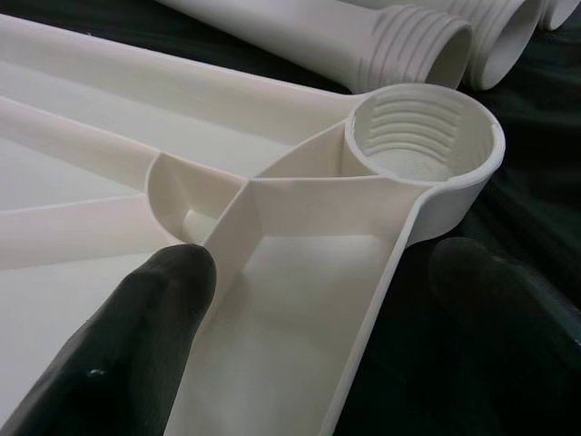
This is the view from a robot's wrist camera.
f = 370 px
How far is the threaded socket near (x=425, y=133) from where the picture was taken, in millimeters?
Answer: approximately 159 mm
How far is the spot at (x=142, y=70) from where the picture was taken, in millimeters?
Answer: approximately 193 mm
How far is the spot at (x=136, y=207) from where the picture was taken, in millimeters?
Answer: approximately 135 mm
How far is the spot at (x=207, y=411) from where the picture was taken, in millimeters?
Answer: approximately 107 mm
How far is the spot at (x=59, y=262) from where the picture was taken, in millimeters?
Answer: approximately 146 mm
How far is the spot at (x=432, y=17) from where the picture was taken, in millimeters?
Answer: approximately 158 mm
